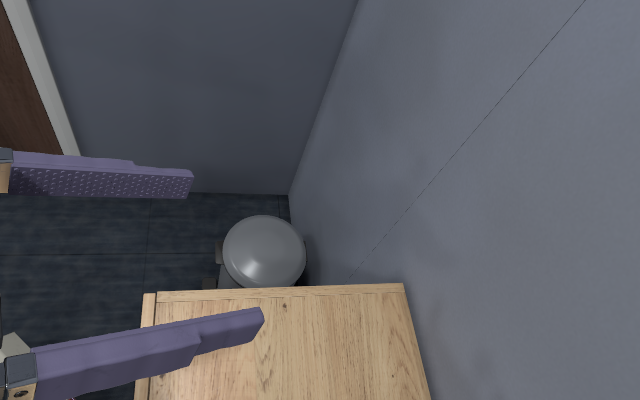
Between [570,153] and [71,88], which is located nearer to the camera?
[570,153]

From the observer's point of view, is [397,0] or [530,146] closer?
[530,146]

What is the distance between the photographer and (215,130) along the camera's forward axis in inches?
54.02

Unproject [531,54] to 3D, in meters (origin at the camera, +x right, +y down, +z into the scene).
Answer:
(0.251, -0.173, 0.488)

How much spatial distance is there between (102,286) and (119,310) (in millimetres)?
105

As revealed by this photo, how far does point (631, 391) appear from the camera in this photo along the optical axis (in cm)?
36.7

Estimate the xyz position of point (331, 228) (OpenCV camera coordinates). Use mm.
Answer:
(33, 83, 1193)

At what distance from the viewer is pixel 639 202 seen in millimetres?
364

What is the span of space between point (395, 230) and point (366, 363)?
259 millimetres

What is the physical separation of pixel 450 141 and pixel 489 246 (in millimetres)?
180

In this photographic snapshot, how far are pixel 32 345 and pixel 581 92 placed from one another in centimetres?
151.0

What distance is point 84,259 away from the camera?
141.7 centimetres

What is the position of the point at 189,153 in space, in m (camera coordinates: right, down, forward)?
(-0.462, -0.165, 1.456)

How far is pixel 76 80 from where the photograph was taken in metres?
1.129

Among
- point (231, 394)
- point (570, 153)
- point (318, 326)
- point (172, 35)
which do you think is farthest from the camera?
point (172, 35)

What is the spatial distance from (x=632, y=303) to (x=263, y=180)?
4.585 feet

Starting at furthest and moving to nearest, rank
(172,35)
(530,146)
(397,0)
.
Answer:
(172,35) > (397,0) > (530,146)

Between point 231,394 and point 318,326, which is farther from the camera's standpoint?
point 318,326

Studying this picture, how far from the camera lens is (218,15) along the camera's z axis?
1019mm

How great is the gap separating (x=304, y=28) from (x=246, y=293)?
73.1cm

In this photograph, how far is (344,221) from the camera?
1.090 m

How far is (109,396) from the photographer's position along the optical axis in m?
1.229

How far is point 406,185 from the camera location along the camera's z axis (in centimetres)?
77.2
